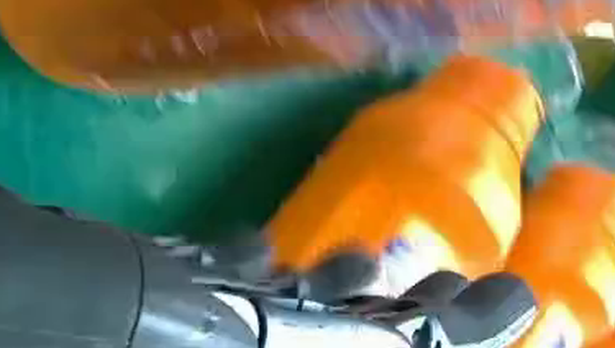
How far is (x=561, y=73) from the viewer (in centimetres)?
39.1

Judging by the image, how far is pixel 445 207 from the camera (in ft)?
0.821

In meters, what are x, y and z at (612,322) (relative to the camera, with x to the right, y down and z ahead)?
(0.143, 0.069, 0.331)

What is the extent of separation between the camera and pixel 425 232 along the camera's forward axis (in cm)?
25.2

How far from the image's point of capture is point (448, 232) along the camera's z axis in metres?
0.254

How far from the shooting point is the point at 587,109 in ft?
1.369

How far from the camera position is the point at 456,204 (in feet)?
0.822

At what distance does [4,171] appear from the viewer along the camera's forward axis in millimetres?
220

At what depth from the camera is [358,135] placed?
26.1cm

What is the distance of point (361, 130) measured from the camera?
0.263m
